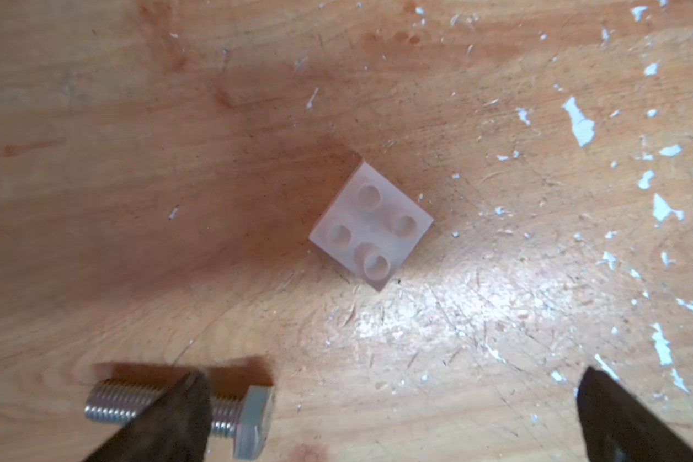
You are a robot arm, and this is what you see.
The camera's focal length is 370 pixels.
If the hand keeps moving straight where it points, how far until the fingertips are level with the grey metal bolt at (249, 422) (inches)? 0.8 inches
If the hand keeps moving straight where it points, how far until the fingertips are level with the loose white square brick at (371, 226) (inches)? 1.8 inches
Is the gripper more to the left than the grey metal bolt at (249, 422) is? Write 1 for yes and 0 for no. 0
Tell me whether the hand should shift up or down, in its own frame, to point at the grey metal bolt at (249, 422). down
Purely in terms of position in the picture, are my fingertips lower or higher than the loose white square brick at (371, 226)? lower
